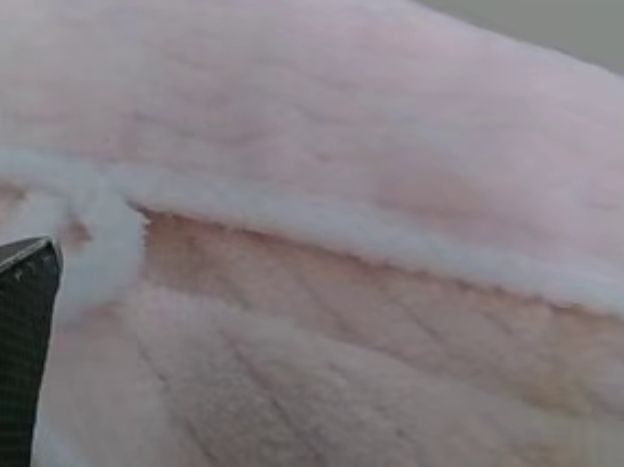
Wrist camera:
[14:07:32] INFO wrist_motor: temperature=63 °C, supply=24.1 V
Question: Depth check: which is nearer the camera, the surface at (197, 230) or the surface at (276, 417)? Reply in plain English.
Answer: The surface at (276, 417) sits closer.

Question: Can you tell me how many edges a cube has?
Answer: Twelve edges

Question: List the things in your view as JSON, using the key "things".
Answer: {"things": ["white cord-like strand", "pale pinkish creased surface", "dark gripper finger", "grey background"]}

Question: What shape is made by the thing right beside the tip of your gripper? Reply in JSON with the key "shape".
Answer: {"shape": "loop"}

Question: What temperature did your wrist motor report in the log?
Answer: My wrist motor reported 63 °C.

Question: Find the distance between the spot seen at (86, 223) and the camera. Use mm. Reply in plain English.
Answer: I'd say 169mm.

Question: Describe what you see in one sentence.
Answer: A soft white cord-like strand runs across a pale pinkish, creased surface, with a dark gripper finger at the lower left.

